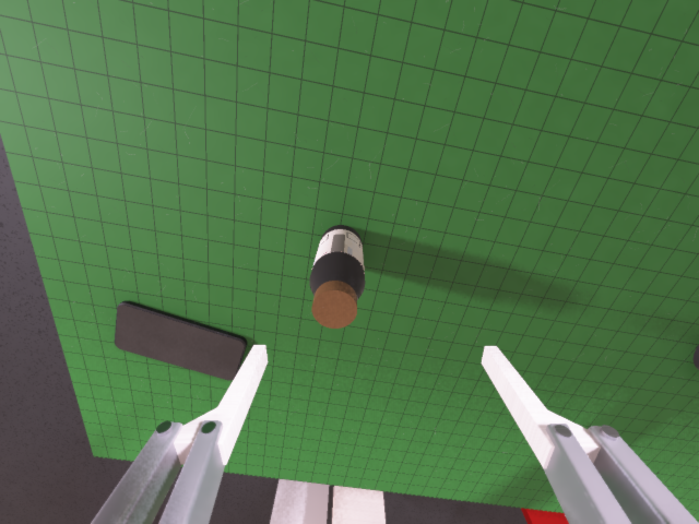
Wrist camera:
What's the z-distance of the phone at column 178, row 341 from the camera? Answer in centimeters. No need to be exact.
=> 34cm
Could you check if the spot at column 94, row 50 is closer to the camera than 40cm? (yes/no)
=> yes
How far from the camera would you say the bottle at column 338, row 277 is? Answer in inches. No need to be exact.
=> 8in
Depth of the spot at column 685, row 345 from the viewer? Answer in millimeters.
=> 348mm
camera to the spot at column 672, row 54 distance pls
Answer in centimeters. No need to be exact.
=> 23cm
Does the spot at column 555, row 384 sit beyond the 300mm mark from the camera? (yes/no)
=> yes
